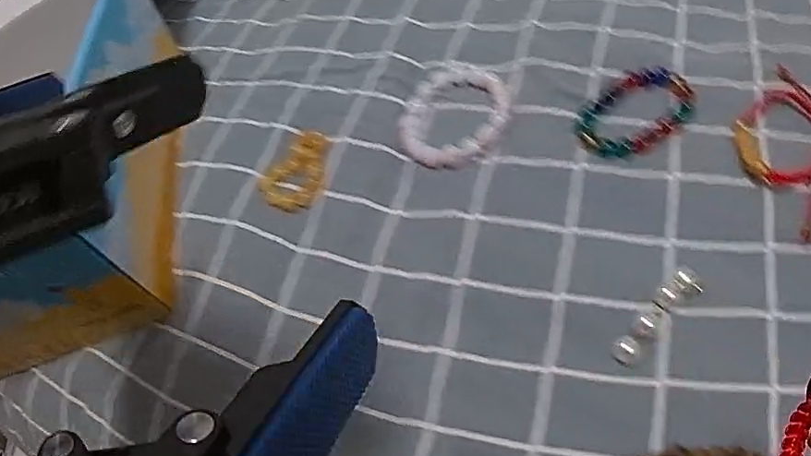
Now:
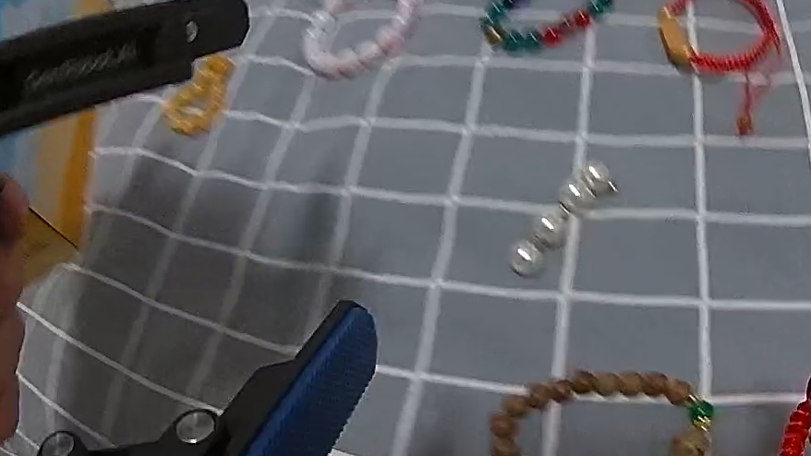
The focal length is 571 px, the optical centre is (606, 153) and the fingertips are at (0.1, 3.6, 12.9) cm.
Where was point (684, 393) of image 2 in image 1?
out of view
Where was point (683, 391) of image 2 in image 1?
out of view
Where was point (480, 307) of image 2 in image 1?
[588, 391]
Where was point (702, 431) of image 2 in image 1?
out of view
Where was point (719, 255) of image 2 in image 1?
[786, 349]
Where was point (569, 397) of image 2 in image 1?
out of view
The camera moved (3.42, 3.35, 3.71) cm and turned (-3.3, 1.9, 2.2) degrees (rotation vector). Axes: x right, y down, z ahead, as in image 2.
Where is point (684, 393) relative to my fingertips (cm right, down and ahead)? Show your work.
In image 1: out of view, so can't triangulate
Estimated depth ≈ 17.3 cm
Right of the camera ≈ 2.5 cm
Down from the camera ≈ 7.8 cm
From the fingertips = (right, down, depth) - fingertips = (2.5, 7.8, 17.3) - (0.1, 3.6, 12.9) = (2.4, 4.2, 4.4) cm
Between the fingers? no
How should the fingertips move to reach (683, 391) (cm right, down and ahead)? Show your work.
In image 1: out of view, so can't triangulate
Estimated depth ≈ 17.3 cm
Right of the camera ≈ 2.5 cm
Down from the camera ≈ 7.8 cm
From the fingertips = (right, down, depth) - fingertips = (2.5, 7.8, 17.3) - (0.1, 3.6, 12.9) = (2.4, 4.2, 4.4) cm
Between the fingers? no
